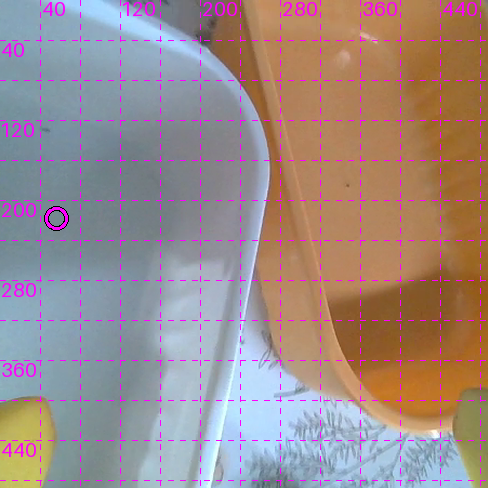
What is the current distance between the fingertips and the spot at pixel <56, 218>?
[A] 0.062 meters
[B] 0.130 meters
[B]
